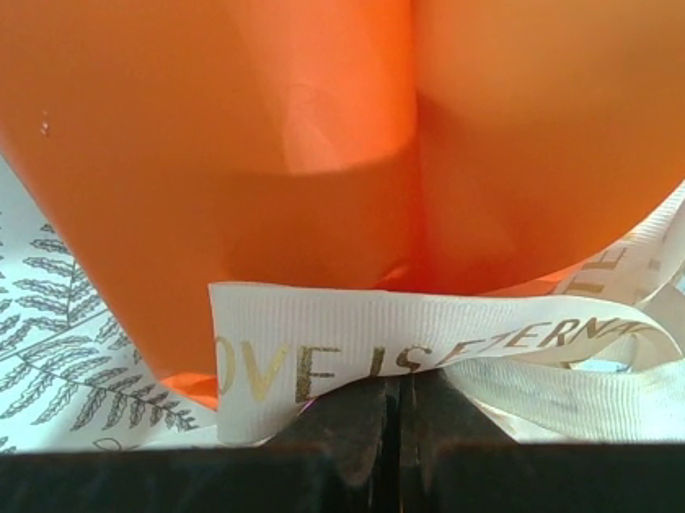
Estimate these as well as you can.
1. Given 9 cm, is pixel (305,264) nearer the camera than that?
no
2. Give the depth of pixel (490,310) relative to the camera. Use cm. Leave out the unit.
10.1
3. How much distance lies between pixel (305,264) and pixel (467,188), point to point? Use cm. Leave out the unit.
3.3
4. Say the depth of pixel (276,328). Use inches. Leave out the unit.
3.9
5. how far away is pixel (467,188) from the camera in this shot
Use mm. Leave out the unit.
117
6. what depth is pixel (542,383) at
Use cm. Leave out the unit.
11.9
